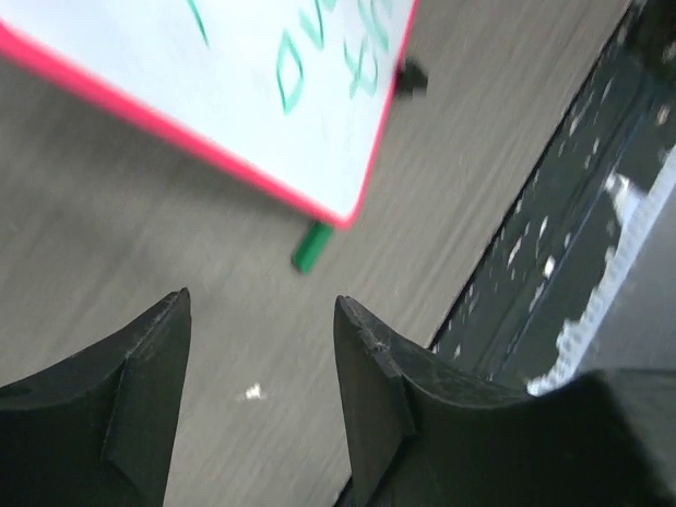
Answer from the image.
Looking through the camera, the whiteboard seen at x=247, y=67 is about 18.7 centimeters away.
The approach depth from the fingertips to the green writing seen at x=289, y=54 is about 12.0 centimeters.
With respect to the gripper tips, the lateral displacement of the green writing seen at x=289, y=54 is 1.2 centimeters right.
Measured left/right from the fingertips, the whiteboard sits 0.6 centimeters left.
